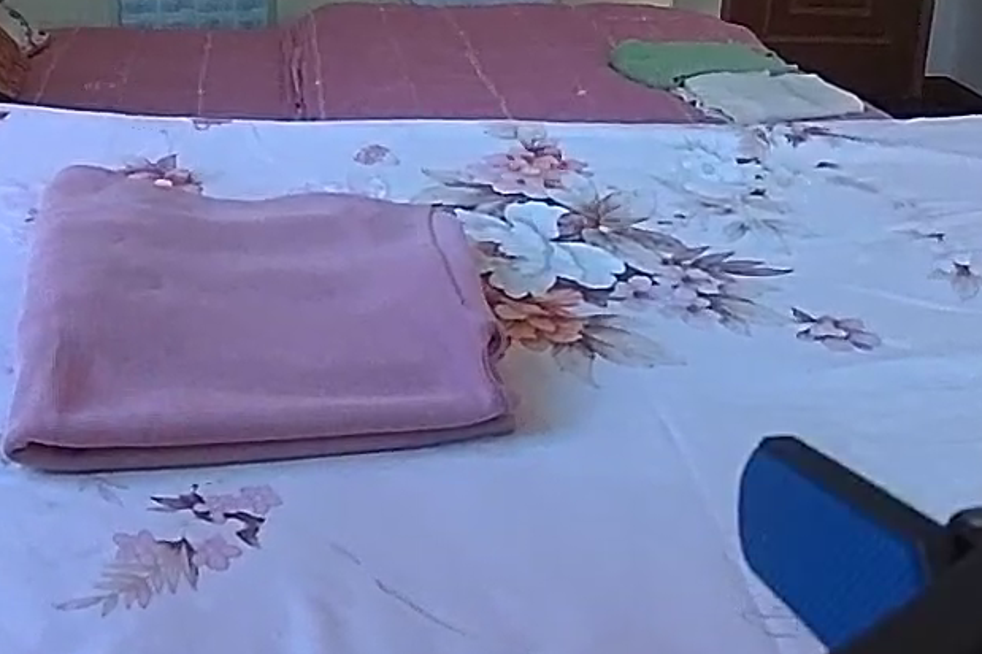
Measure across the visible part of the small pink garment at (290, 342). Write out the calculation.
Physical span ≈ 24.6 cm
Endpoints: (22, 312), (495, 366)
Span in the image = √((495 - 22)² + (366 - 312)²) = 476 px
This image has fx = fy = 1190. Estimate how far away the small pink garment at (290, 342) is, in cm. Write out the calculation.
Distance from the camera = focal length × physical span / span in the image = 1190 × 24.6 / 476 = 61.5 cm
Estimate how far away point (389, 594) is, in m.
0.46
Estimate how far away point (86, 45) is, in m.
2.39
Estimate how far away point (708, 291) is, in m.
0.73
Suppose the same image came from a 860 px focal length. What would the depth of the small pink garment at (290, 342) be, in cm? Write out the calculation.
Distance from the camera = focal length × physical span / span in the image = 860 × 24.6 / 476 = 44.4 cm
